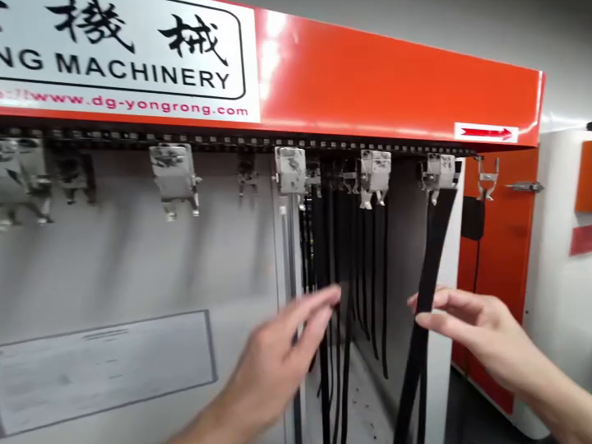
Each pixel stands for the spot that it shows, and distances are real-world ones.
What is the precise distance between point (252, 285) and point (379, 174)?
0.44m

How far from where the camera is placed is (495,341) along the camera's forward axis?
197 millimetres

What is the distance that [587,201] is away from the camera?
27.78 inches

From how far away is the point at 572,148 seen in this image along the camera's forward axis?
67.7 cm

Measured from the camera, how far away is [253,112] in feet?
0.87

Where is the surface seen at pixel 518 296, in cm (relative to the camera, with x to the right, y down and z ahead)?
(93.9, 43.3, 99.8)

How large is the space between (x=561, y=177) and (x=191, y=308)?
1.20 metres

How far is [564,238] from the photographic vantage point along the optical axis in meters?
0.79

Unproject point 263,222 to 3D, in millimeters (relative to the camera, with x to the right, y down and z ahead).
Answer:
(-59, 0, 567)

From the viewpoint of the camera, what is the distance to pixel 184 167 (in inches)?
10.19

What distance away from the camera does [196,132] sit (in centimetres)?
27.8

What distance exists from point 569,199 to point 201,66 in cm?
116.7

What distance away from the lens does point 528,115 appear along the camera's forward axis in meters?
1.59

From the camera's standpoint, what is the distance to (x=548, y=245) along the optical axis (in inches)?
32.23

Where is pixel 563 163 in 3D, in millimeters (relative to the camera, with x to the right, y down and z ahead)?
(922, -261, 705)
